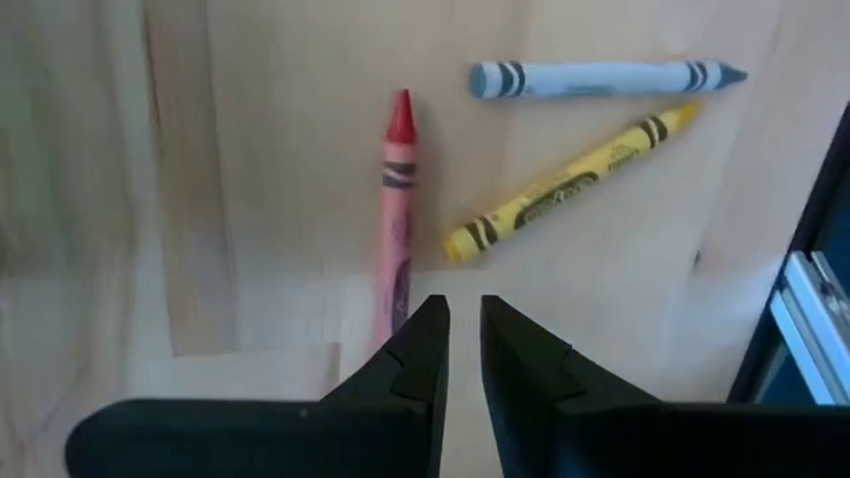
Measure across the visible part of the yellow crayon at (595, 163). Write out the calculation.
True size ≈ 9.3 cm
Opposite edges: (447, 254), (694, 103)
Size in pixels = √((694 - 447)² + (254 - 103)²) = 289 px
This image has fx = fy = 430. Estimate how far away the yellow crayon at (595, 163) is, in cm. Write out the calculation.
Depth = focal length × true size / size in pixels = 430 × 9.3 / 289 = 13.8 cm
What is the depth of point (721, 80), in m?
0.136
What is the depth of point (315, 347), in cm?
12.7
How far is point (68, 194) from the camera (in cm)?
9.4
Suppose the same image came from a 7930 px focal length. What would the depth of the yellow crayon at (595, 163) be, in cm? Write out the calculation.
Depth = focal length × true size / size in pixels = 7930 × 9.3 / 289 = 255.2 cm
